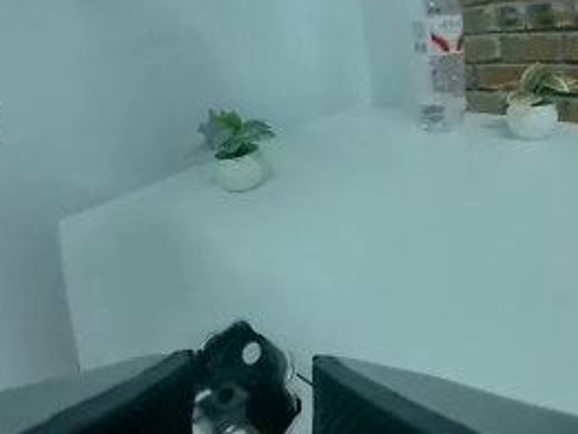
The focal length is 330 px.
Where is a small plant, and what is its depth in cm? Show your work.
Pixel: (233, 136)
Edge pixels: (202, 135), (273, 135)
Apparent size = 273 - 202 = 71 px
Real size: about 8.0 cm
Distance from the camera = focal length * real size / apparent size = 330 * 8.0 / 71 = 37.2 cm
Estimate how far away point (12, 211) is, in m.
0.471
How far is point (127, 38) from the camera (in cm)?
50.7
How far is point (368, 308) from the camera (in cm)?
18.5
